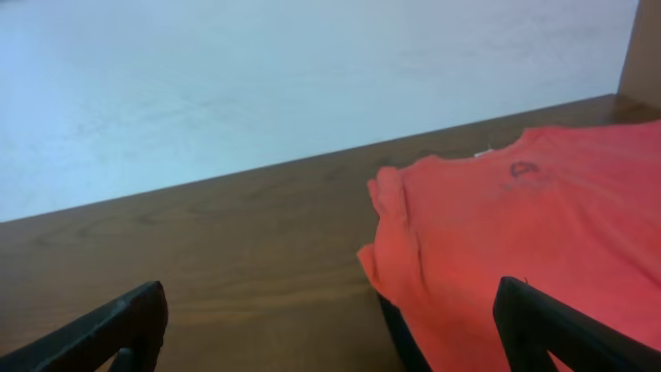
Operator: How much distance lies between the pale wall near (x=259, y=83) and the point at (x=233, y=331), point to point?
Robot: 38.7 centimetres
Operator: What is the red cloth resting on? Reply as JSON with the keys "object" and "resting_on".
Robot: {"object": "red cloth", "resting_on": "brown wooden surface"}
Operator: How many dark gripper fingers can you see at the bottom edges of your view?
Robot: Two
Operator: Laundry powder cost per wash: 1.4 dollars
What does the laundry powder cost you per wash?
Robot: 1.4 dollars
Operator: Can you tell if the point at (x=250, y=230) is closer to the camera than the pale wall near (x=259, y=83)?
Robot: yes
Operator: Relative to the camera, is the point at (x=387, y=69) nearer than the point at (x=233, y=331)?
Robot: no
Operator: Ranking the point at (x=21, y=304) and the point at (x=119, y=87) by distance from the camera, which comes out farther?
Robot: the point at (x=119, y=87)
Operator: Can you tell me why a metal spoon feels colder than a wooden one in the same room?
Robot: Metal conducts heat away from the hand faster than wood does.
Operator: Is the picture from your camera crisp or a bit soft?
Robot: A bit soft
